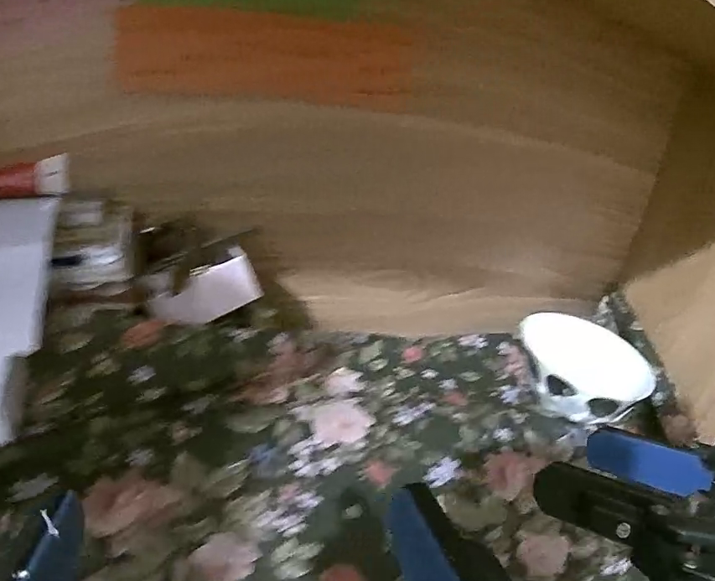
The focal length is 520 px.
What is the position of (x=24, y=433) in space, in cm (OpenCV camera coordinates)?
(-18.7, 7.9, 23.9)

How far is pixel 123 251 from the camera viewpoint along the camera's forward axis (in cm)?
27.2

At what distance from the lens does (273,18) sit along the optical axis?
0.31m

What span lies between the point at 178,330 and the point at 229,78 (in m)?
0.17

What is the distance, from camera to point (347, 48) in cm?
33.7

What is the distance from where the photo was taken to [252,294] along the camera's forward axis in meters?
0.34

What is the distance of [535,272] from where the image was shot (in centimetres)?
51.0

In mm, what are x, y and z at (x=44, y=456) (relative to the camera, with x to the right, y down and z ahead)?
(-192, 101, 263)

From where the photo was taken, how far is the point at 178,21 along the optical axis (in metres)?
0.29

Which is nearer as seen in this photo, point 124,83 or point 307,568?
point 307,568

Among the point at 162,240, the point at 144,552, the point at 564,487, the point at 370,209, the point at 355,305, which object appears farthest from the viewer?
the point at 355,305

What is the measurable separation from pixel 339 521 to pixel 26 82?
35.0 cm

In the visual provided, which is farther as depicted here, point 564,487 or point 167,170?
point 167,170

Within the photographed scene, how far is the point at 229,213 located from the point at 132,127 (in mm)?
98

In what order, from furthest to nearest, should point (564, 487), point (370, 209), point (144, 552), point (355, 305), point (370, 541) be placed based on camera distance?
point (355, 305)
point (370, 209)
point (370, 541)
point (144, 552)
point (564, 487)

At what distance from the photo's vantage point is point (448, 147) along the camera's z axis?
40.5cm

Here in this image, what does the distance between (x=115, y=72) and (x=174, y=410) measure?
23.7cm

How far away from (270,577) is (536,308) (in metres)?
0.40

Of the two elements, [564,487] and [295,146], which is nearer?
[564,487]

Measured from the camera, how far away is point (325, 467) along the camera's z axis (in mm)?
324

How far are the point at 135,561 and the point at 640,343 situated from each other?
0.50m

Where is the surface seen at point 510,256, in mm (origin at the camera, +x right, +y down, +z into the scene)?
(151, -36, 488)

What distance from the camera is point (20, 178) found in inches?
11.60
